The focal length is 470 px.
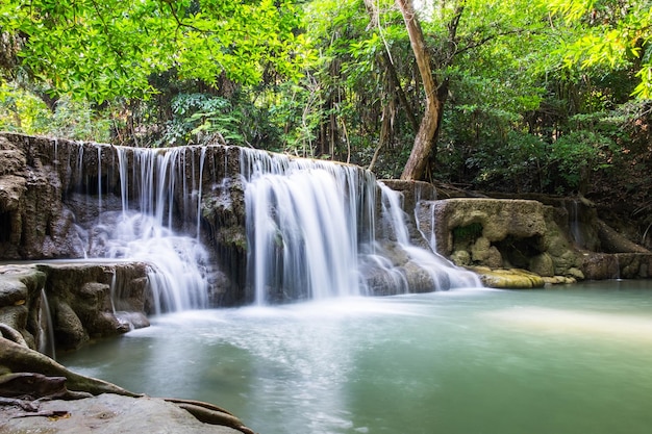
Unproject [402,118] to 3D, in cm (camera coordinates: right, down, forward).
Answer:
(254, -328, 1550)

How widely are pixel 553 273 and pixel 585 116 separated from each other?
454 cm

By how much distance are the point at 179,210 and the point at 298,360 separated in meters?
5.09

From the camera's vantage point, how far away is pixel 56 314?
4742 millimetres

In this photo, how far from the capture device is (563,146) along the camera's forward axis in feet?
42.5

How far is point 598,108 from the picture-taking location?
52.1 feet

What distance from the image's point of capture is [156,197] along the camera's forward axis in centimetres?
879

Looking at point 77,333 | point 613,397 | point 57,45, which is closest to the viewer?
point 613,397

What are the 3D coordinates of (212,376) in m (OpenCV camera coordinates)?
(-0.98, 1.38, 4.04)

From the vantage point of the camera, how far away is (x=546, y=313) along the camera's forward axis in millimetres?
7164

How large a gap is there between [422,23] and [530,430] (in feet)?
39.3

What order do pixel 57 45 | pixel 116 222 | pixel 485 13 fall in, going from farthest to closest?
pixel 485 13
pixel 116 222
pixel 57 45

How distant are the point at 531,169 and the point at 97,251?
46.6 feet

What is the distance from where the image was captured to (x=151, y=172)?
8.80 metres

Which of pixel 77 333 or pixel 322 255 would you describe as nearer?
pixel 77 333

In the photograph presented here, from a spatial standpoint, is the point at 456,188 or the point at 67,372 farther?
the point at 456,188

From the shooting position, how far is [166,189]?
875 cm

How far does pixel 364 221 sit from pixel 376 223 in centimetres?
41

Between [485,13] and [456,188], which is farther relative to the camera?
[456,188]

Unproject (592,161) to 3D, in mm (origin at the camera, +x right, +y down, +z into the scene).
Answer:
(8016, -1663, 14086)

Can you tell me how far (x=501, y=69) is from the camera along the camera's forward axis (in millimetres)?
13789

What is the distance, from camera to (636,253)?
1313 cm

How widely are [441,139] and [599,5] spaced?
5779 millimetres
